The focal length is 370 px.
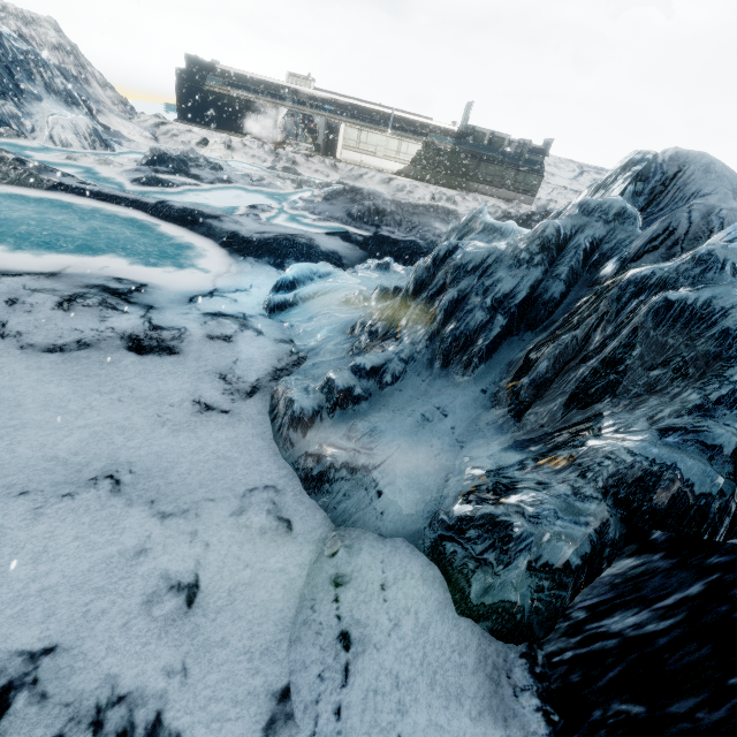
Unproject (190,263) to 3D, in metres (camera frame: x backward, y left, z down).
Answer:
(-11.57, 5.59, -3.31)

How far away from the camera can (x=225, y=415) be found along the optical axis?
6176mm

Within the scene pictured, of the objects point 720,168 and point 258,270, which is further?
point 258,270

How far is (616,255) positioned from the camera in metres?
5.14

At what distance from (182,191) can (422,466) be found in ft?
63.2

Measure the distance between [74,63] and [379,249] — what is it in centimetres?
2855

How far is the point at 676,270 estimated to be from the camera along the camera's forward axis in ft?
12.4

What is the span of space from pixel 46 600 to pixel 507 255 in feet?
22.9

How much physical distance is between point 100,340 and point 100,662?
5.46 m

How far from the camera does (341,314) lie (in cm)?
870

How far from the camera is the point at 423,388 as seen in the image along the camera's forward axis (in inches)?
214

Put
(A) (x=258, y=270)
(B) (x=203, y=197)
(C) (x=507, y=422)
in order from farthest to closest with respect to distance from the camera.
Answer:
(B) (x=203, y=197), (A) (x=258, y=270), (C) (x=507, y=422)

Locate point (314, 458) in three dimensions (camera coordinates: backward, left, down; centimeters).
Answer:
(-521, 76, 128)

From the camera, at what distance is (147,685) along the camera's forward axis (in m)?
3.20

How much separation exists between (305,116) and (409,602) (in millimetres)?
45339

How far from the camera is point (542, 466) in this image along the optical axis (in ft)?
12.2

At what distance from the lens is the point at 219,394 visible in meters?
6.47

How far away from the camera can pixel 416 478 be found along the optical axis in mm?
4566

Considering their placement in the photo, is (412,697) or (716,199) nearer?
(412,697)

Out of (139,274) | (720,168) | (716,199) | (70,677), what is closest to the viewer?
(70,677)

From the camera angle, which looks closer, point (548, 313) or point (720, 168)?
point (548, 313)

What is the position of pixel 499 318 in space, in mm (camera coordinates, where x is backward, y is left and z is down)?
(-5285, -1875, -718)

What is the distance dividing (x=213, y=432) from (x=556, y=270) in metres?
5.75
